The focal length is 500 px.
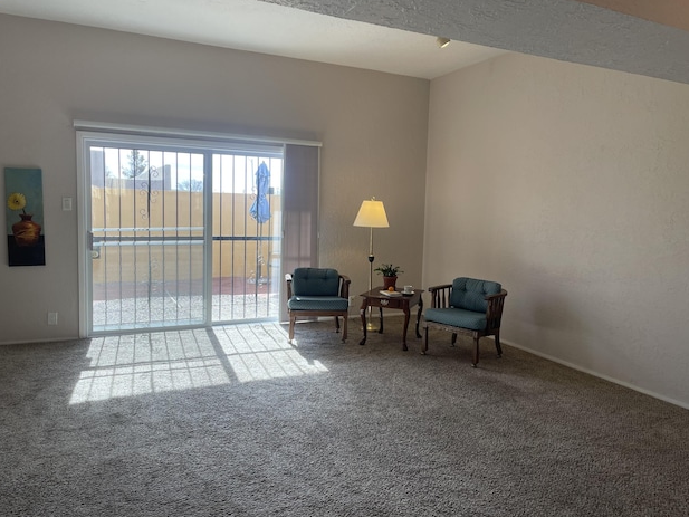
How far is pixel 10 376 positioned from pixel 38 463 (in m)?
1.61

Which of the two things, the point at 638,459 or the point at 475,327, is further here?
the point at 475,327

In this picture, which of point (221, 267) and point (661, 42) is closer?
point (661, 42)

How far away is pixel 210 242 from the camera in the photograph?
5.49 m

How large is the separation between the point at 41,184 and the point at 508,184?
4613 mm

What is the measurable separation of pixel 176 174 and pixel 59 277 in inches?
60.2

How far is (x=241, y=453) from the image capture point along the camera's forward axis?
9.22 feet

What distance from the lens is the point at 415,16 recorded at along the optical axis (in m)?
2.05

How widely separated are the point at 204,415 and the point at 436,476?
156cm

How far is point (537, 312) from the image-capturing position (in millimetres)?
4931

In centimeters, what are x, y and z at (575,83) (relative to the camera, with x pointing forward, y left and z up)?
(444, -206, 157)

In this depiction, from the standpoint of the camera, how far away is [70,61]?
15.5ft

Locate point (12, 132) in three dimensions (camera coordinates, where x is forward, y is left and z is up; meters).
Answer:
(4.58, 3.05, 1.16)

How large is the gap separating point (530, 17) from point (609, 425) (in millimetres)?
2692

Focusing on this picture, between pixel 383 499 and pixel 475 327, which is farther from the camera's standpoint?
pixel 475 327

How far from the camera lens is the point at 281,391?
3760 millimetres

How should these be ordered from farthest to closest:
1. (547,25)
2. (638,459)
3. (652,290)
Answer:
(652,290), (638,459), (547,25)

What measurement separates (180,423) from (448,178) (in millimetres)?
4290

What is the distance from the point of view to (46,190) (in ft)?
15.6

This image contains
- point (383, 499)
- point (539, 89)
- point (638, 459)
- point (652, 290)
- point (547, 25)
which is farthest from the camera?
point (539, 89)

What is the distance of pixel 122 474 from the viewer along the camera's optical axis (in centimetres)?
257

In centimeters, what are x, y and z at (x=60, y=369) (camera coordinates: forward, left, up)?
(410, 233, -91)

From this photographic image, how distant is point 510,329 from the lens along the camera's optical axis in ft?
17.3
